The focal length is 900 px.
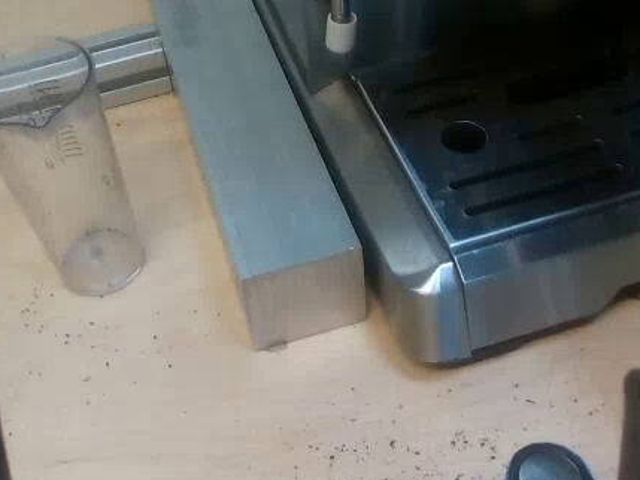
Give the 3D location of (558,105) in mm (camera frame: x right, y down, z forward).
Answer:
(103, -58, 396)

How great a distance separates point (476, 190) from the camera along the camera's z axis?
367mm

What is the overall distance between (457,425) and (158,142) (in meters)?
0.225

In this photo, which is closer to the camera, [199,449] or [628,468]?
[628,468]

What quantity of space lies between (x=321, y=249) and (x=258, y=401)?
0.071 m

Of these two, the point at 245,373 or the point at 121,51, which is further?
the point at 121,51

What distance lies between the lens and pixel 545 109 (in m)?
0.395

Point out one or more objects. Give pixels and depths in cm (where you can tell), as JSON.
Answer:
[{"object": "espresso machine", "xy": [569, 155], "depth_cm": 37.7}, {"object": "worktop", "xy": [166, 453], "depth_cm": 36.5}, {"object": "metal bar", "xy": [240, 140], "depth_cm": 40.3}, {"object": "measuring glass", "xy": [58, 163]}]

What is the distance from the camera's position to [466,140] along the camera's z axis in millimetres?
392

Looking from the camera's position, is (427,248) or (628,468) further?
(427,248)

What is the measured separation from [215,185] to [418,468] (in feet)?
0.471

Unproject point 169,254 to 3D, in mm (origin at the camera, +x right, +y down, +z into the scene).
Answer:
(-73, 7, 433)

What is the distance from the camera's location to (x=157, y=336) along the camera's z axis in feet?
1.320

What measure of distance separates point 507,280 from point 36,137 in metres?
0.184

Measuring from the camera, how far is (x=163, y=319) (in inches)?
16.07

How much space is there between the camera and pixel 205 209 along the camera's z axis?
0.451 meters

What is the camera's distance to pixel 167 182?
46.4 centimetres

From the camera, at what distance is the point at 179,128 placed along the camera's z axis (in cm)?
49.0
